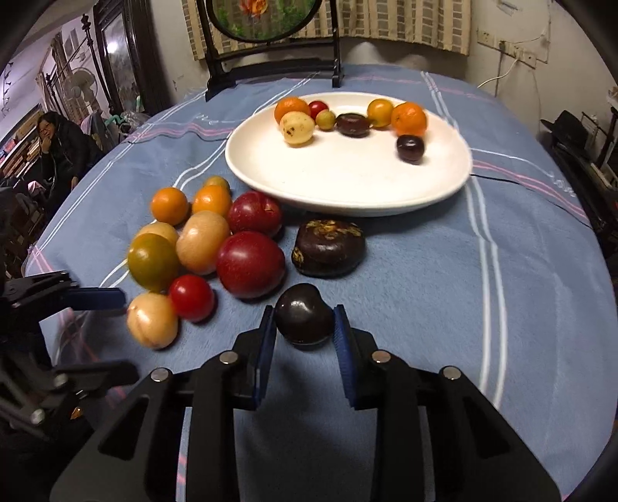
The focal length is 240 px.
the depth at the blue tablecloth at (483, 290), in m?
Roughly 0.128 m from the viewpoint.

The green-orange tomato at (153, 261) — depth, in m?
Roughly 0.126 m from the viewpoint.

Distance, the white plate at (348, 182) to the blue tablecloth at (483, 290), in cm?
My estimate is 14.4 cm.

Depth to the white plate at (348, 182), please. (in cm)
I'd say 20.4 cm.

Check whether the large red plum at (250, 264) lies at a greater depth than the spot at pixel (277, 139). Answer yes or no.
No.

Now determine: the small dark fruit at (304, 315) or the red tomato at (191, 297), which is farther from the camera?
The red tomato, it's more distant.

